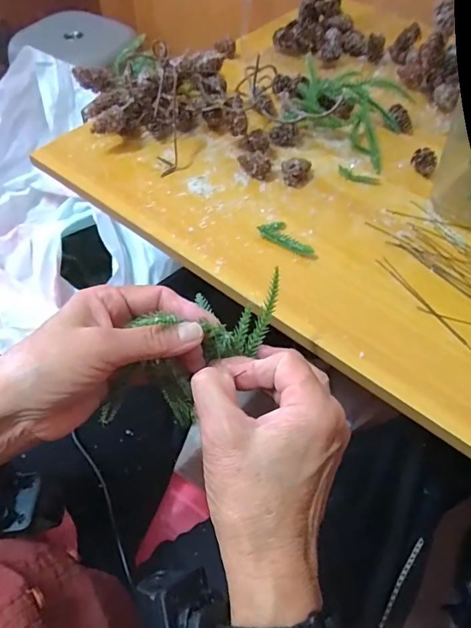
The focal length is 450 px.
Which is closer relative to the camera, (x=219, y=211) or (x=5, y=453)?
(x=5, y=453)

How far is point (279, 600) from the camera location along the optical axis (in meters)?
0.191

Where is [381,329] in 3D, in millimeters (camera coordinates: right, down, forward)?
(118, 13, 359)

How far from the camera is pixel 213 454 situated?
0.710 ft

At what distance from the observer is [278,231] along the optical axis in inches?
16.27

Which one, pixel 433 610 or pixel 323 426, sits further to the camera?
pixel 433 610

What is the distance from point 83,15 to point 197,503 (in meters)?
1.192

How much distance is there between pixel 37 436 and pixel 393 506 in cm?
29.9

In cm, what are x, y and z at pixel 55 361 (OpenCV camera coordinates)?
(-9.3, 2.5, 23.0)

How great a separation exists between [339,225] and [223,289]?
0.436ft

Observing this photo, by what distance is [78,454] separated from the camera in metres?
0.378

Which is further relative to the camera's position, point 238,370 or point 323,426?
point 238,370

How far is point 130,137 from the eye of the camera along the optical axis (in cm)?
49.4

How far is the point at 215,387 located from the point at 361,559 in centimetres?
22.2

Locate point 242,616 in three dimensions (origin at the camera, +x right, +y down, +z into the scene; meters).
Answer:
(0.003, 0.133, 0.196)

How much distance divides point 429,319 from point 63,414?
0.934ft

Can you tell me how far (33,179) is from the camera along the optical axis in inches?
34.27

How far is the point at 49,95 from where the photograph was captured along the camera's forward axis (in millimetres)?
788

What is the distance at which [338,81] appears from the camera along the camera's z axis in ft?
1.688

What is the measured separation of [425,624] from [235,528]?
2.075 feet

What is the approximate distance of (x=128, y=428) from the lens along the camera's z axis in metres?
0.412

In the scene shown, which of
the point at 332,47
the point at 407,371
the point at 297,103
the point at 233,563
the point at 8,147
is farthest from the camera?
the point at 8,147

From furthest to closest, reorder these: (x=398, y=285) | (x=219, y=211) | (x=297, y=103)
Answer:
(x=297, y=103) > (x=219, y=211) > (x=398, y=285)
